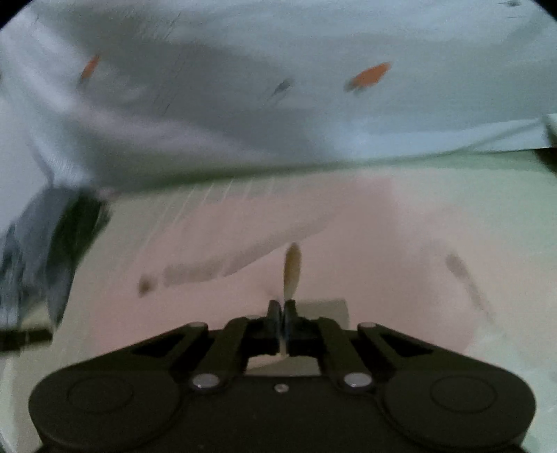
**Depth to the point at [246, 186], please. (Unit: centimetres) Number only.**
43.8

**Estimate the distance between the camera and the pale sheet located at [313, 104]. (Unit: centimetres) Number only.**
33.9

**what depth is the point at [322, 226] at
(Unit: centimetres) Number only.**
32.4

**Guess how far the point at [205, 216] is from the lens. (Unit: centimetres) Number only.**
40.1

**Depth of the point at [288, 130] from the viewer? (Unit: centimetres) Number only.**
38.2

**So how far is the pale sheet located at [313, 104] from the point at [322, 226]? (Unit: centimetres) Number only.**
18.1

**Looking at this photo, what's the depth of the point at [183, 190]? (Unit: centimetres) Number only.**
48.4

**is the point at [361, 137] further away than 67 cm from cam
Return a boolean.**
False

